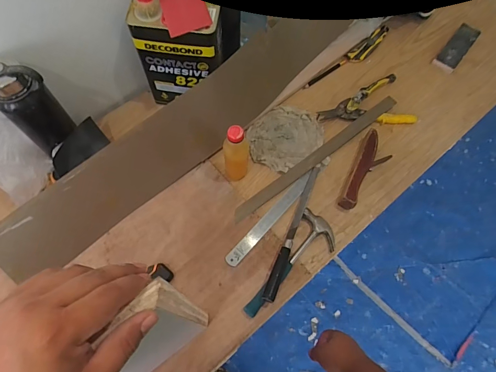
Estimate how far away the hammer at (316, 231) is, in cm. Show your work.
Edge pixels: (316, 215), (252, 317)
Physical span across the view ≈ 24.4 cm
Apparent span = sqrt((316 - 252)^2 + (317 - 215)^2) = 120 px
Focal length ≈ 340 px
Distance = focal length * physical span / apparent span = 340 * 24.4 / 120 = 69.1 cm
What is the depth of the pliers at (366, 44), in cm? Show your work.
Edge pixels: (349, 61), (389, 28)
Physical span across the view ≈ 14.0 cm
Apparent span = sqrt((389 - 349)^2 + (61 - 28)^2) = 52 px
Distance = focal length * physical span / apparent span = 340 * 14.0 / 52 = 91.5 cm
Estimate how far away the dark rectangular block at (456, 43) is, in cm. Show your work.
Edge pixels: (471, 26), (441, 67)
Physical span across the view ≈ 13.9 cm
Apparent span = sqrt((471 - 441)^2 + (67 - 26)^2) = 51 px
Distance = focal length * physical span / apparent span = 340 * 13.9 / 51 = 92.7 cm
